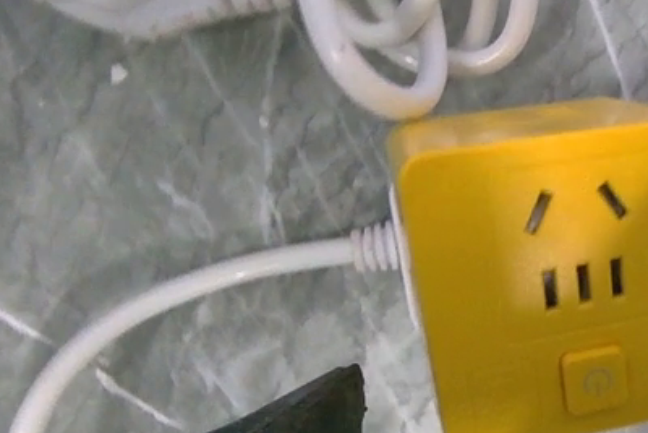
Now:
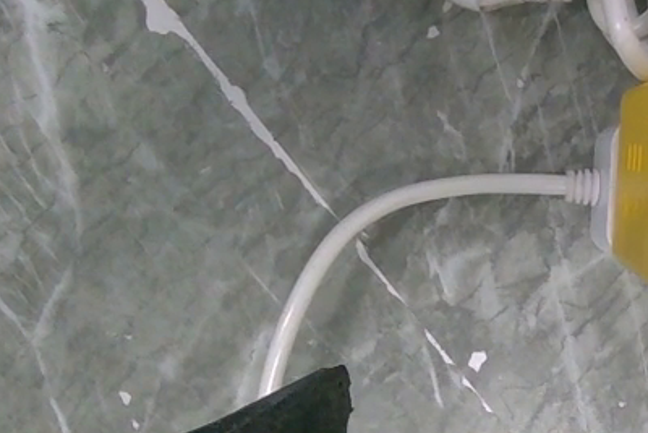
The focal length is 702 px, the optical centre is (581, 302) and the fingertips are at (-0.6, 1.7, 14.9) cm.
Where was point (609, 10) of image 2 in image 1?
[318, 32]
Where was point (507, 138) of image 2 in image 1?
[265, 198]
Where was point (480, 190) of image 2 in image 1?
[243, 278]
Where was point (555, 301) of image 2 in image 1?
[382, 384]
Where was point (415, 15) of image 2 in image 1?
[84, 53]
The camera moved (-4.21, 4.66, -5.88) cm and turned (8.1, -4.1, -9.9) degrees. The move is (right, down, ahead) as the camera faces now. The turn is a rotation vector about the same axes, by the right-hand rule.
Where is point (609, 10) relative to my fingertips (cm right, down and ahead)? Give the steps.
Same point in image 1: (318, 32)
Lens distortion: small
Without the rotation = (318, 32) rotated by (-8.1, 4.1, 9.9) degrees = (423, 111)
Disparity in x = 423 - 609 = -186 px
Pixels from centre = 423 - 581 = -158 px
Depth = (focal length * move right - pixels from centre * move ahead) / disparity = (702 * (-4.21) - (-158) * (-5.88)) / (-186) = (-2955.42 - 929.04) / (-186) = -3884.46 / (-186) = 20.9 cm
Right of the camera = (x - centre x) * depth / focal length = (609 - 581) * 20.9 / 702 = 0.8 cm
Down from the camera = (y - centre y) * depth / focal length = (10 - 302) * 20.9 / 702 = -8.7 cm
From the fingertips = (right, down, depth) - fingertips = (0.8, -8.7, 20.9) - (-0.6, 1.7, 14.9) = (1.4, -10.4, 6.0) cm
Between the fingers? no
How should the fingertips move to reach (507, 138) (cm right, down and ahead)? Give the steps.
Same point in image 1: (265, 198)
Lens distortion: small
Without the rotation = (265, 198) rotated by (-8.1, 4.1, 9.9) degrees = (341, 253)
Disparity in x = 341 - 507 = -166 px
Pixels from centre = 341 - 581 = -240 px
Depth = (focal length * move right - pixels from centre * move ahead) / disparity = (702 * (-4.21) - (-240) * (-5.88)) / (-166) = (-2955.42 - 1411.2) / (-166) = -4366.62 / (-166) = 26.3 cm
Right of the camera = (x - centre x) * depth / focal length = (507 - 581) * 26.3 / 702 = -2.8 cm
Down from the camera = (y - centre y) * depth / focal length = (138 - 302) * 26.3 / 702 = -6.1 cm
From the fingertips = (right, down, depth) - fingertips = (-2.8, -6.1, 26.3) - (-0.6, 1.7, 14.9) = (-2.2, -7.8, 11.4) cm
Between the fingers? no
